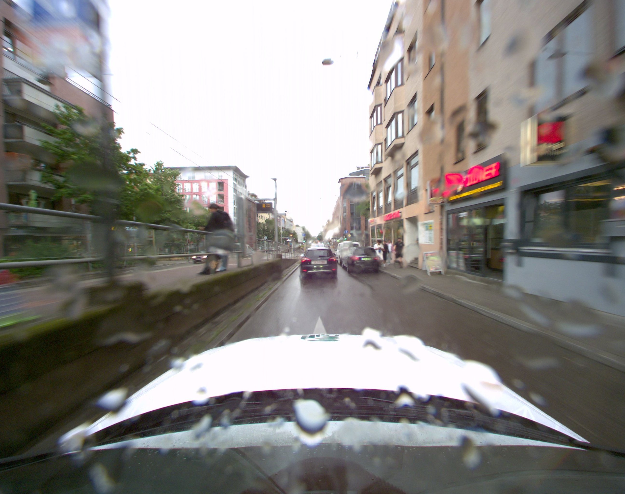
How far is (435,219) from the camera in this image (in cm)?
1091

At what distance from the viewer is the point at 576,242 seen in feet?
16.6

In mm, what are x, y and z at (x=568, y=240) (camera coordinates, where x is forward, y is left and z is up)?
(5249, -5647, 121)

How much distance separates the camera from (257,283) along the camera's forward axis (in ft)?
26.3

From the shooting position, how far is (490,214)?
10041mm

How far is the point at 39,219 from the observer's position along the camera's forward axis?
1616cm

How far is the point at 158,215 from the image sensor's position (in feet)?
72.2

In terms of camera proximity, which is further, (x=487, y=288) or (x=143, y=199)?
(x=143, y=199)

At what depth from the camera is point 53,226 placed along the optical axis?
1703 centimetres

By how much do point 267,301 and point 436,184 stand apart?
27.3ft

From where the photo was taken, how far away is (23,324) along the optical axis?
184cm

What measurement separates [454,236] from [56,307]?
1098cm

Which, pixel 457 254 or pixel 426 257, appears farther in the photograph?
pixel 426 257

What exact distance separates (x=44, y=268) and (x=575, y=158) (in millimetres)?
7718

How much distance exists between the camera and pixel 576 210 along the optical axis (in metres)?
6.17

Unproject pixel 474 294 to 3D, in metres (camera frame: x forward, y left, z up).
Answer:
(6.35, -4.27, -1.31)

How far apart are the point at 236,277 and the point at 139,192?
17406mm

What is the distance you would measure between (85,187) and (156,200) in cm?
435

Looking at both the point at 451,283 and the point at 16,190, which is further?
the point at 16,190

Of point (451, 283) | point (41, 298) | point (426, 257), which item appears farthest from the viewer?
point (426, 257)

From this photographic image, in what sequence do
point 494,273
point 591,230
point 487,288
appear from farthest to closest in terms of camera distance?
point 494,273 > point 487,288 > point 591,230

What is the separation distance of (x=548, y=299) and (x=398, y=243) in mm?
8886

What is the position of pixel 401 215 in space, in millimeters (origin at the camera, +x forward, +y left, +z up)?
(15412, -5596, 1956)
